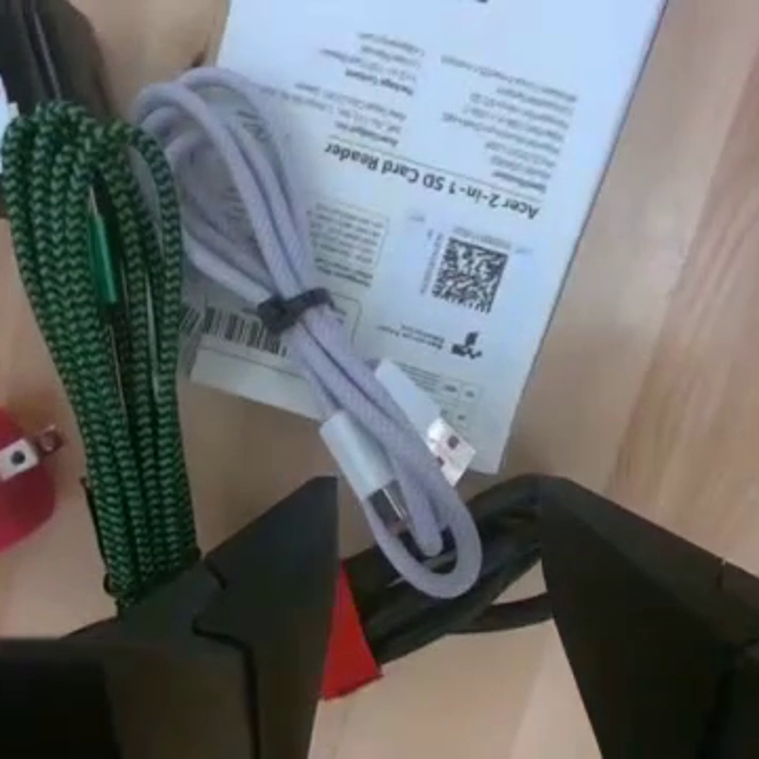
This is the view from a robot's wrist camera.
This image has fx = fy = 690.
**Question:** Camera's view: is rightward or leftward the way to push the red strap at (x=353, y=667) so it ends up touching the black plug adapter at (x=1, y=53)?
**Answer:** leftward

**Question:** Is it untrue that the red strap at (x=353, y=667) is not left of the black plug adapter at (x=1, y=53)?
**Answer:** no

